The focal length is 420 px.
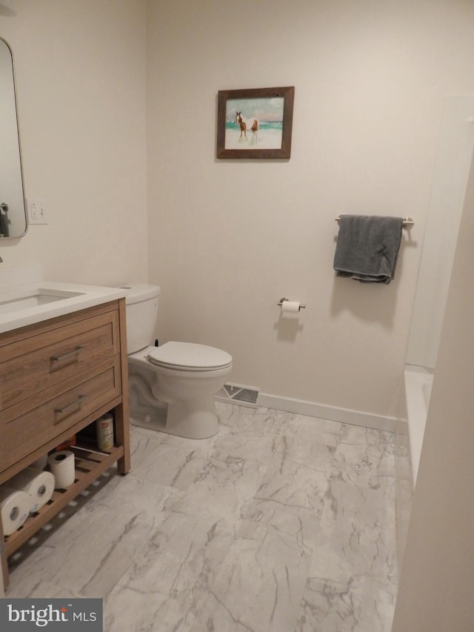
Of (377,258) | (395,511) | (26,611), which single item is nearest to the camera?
(26,611)

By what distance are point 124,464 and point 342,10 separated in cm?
248

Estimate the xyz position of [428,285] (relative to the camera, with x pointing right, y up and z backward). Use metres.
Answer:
(1.02, 0.16, -2.27)

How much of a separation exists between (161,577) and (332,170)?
207cm

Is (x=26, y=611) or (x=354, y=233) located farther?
(x=354, y=233)

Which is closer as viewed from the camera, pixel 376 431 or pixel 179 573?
pixel 179 573

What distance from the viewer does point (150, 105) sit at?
262 cm

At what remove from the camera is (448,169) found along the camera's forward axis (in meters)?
2.12

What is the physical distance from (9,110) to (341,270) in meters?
1.73

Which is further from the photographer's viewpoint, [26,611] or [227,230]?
[227,230]

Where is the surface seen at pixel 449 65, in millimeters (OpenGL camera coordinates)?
(1020, 1204, -2037)

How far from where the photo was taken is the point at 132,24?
241cm

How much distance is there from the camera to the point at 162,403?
246 cm

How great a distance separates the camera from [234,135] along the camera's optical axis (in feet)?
8.11

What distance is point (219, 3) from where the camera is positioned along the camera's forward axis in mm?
2357

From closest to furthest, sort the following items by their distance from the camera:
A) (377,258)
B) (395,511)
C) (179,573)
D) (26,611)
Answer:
(26,611)
(179,573)
(395,511)
(377,258)

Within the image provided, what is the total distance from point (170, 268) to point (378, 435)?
1654 millimetres

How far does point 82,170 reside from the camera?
2.17 m

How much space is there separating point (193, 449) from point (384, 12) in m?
2.41

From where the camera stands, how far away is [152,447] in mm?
2264

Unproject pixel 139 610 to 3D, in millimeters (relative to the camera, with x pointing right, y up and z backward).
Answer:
(-306, -925, -1329)

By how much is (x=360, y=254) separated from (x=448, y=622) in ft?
6.31

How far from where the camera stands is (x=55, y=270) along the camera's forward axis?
6.76ft
